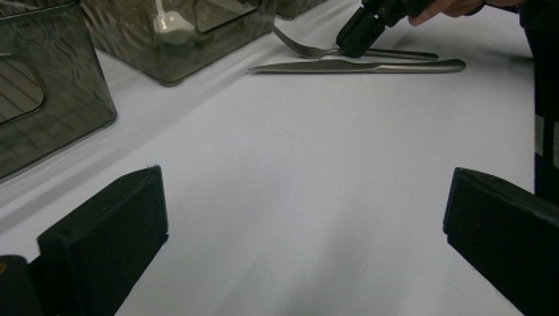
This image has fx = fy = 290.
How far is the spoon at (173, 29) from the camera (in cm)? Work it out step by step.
Physical size ≈ 2.7 cm
Endpoints: (157, 16), (186, 40)
Size in pixels = √((186 − 157)² + (40 − 16)²) = 38 px
Distance = focal length × physical size / size in pixels = 290 × 2.7 / 38 = 20.6 cm
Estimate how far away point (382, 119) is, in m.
0.235
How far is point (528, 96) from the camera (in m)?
0.284
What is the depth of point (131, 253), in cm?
6.9
